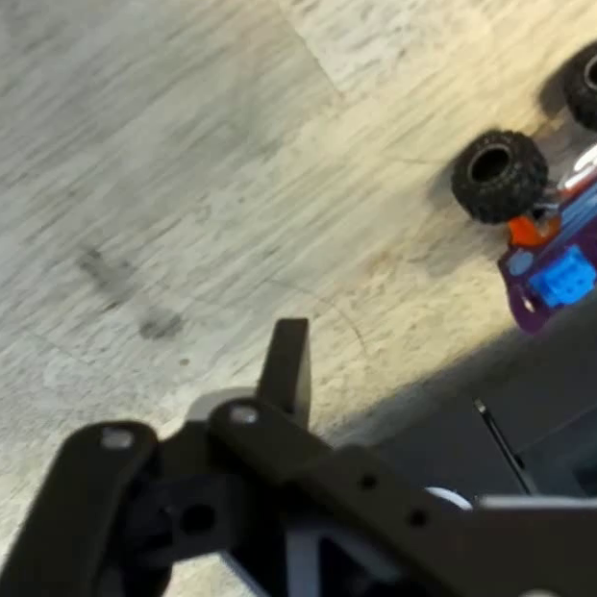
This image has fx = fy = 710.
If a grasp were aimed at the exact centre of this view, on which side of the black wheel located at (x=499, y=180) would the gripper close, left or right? Left
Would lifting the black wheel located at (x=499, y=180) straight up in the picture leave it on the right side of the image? Yes
